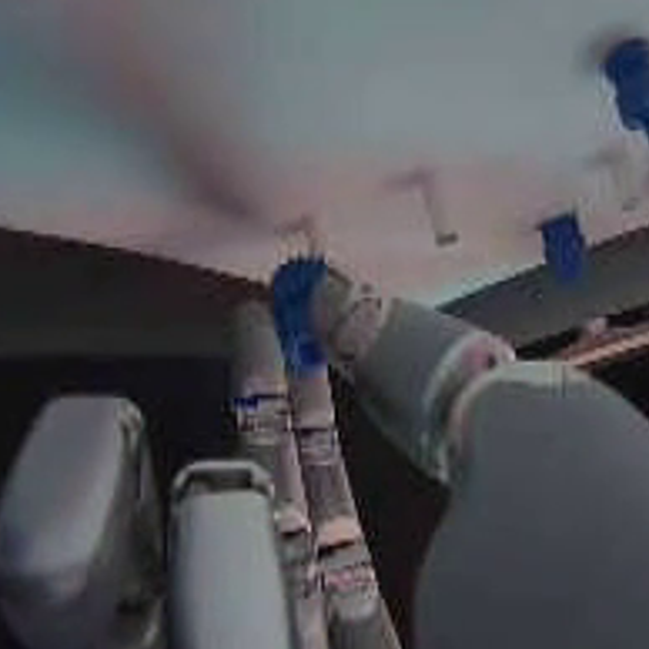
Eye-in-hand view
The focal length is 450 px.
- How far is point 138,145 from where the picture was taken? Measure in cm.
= 9.9
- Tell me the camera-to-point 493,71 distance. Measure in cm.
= 10.5
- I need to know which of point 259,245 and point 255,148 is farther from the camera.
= point 259,245
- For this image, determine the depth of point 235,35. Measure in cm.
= 8.2
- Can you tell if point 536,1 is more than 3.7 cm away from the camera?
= Yep.
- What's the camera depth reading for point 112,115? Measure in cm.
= 8.9
